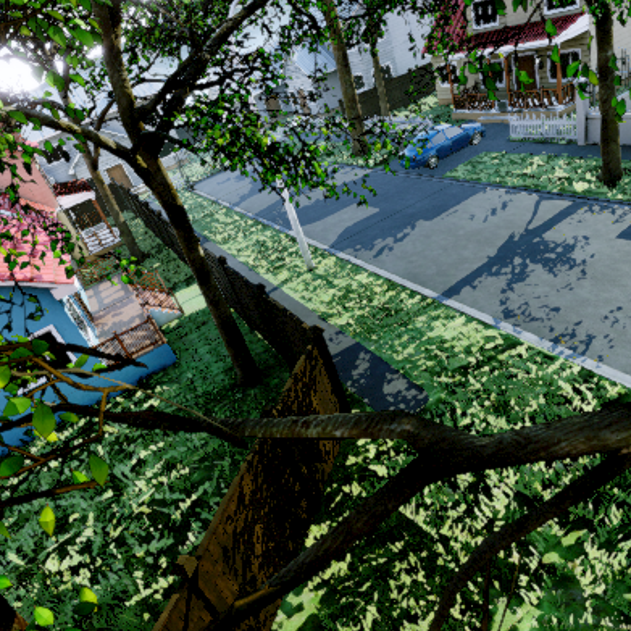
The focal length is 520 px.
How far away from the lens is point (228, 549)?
7063 millimetres

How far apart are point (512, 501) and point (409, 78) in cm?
3848

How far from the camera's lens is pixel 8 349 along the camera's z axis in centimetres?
248

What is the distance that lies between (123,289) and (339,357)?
1238cm

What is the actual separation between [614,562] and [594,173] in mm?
16046

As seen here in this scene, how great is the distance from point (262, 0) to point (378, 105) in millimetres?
29933

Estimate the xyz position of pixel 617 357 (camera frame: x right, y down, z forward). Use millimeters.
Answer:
(6482, 930, 10909)

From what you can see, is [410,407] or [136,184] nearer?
[410,407]

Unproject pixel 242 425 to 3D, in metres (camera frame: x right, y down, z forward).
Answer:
(-0.37, 0.57, 2.59)

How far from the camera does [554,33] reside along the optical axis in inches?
169

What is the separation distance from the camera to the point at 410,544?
8.52 meters

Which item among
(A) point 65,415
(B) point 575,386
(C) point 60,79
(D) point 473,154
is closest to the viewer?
(A) point 65,415

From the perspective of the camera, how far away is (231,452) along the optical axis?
11930 mm

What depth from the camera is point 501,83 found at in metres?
30.7

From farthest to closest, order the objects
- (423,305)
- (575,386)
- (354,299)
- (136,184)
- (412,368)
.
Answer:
(136,184), (354,299), (423,305), (412,368), (575,386)

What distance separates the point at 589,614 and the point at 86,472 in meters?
12.0

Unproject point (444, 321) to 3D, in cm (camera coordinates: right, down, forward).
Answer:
(355, 23, 1415)

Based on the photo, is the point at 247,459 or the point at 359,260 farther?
the point at 359,260

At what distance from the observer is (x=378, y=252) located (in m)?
19.7

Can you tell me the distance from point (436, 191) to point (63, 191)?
2227 centimetres

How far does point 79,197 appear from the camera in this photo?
101ft

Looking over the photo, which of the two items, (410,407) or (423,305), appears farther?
(423,305)

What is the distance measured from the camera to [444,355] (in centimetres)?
1282
